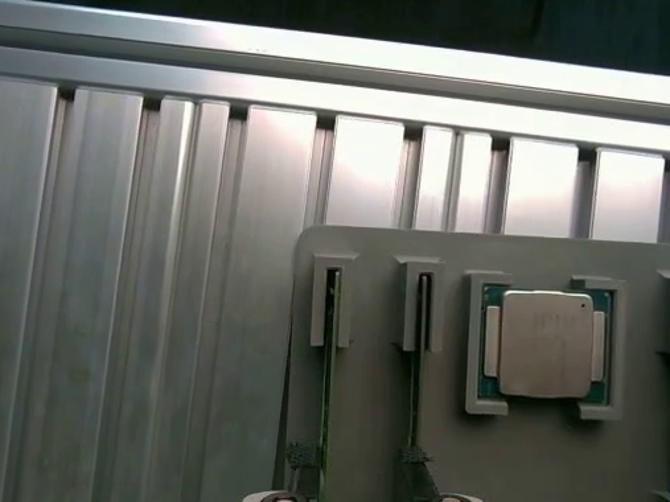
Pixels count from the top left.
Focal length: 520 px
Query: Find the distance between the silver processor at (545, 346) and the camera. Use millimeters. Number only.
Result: 210
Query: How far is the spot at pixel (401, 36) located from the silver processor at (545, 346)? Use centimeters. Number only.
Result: 104.0
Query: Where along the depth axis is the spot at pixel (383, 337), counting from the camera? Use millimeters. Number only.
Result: 224
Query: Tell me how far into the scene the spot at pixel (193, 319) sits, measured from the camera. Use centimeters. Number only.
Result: 23.1
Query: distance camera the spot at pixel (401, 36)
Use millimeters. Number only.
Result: 1121
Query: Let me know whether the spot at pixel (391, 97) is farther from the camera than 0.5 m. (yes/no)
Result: no
